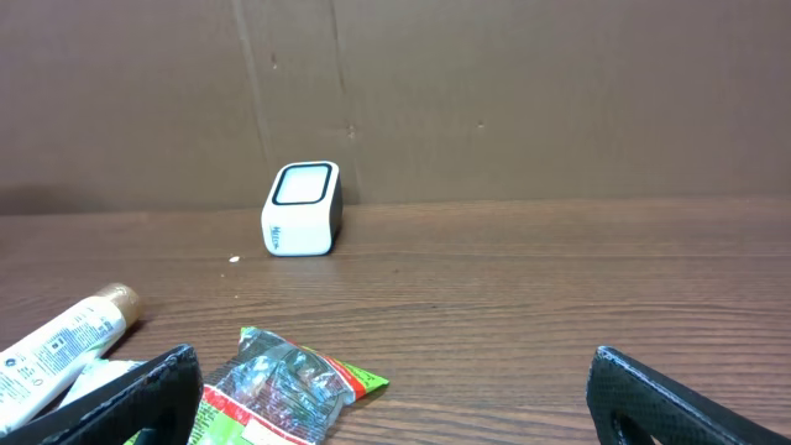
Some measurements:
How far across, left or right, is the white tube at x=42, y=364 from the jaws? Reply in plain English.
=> To line the gripper up with the white tube at x=42, y=364, it needs to move 288 millimetres left.
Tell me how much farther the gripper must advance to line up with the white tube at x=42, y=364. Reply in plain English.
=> The gripper's remaining advance to be level with the white tube at x=42, y=364 is 174 millimetres.
